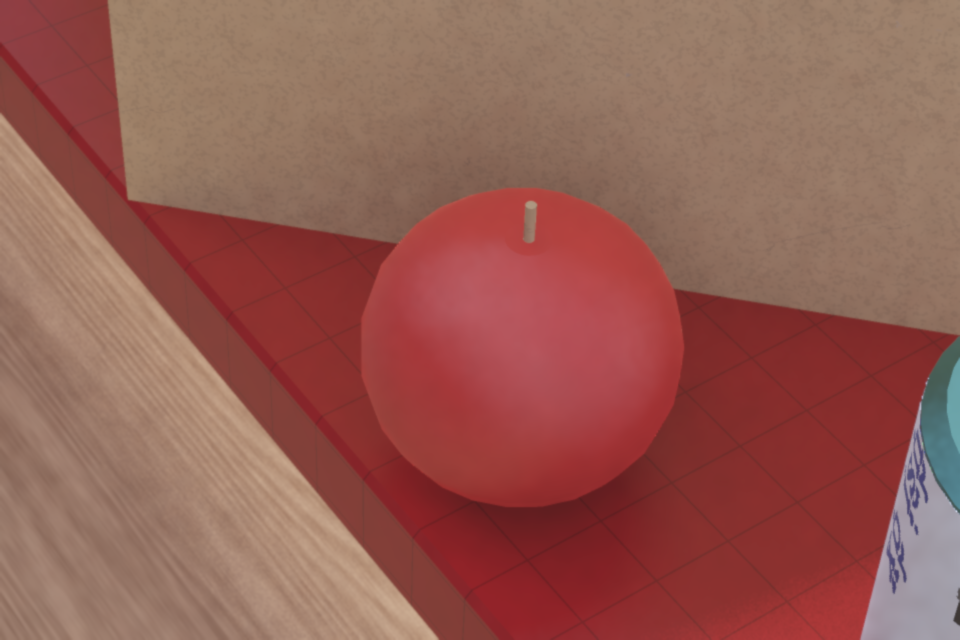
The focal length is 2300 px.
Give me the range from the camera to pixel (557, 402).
497 mm

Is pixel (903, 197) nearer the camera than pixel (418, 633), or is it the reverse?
Pixel (903, 197)

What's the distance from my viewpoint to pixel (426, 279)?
506 mm

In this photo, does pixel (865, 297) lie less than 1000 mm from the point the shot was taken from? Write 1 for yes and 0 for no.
1

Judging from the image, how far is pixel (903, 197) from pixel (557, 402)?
116 mm

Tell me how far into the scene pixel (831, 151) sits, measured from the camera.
553 mm

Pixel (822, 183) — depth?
561 mm

